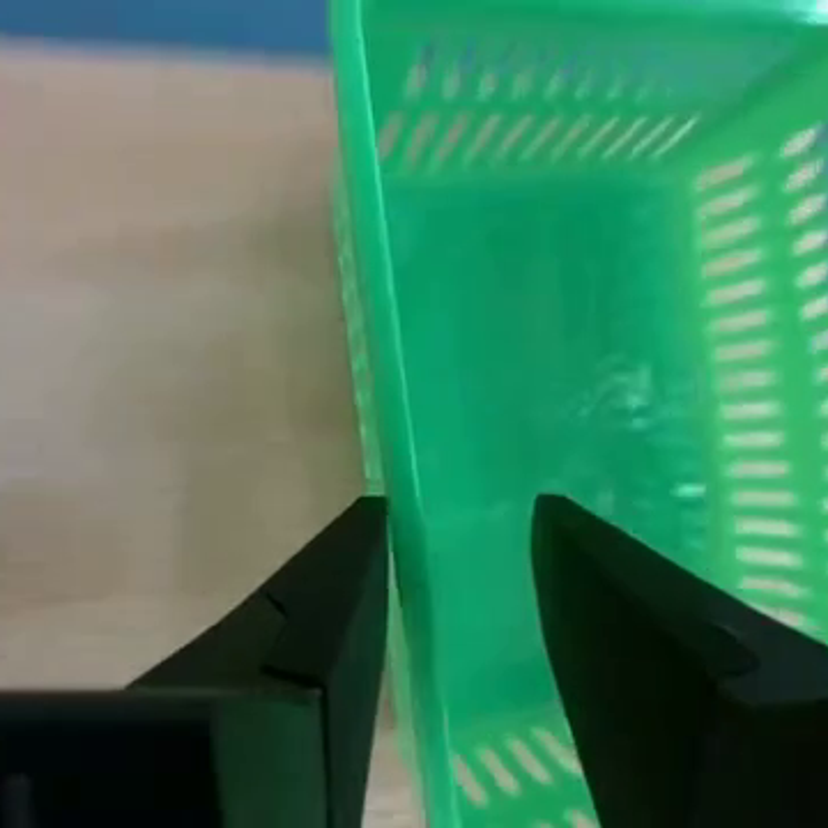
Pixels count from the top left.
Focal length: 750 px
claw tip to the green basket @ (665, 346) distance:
0.099 metres
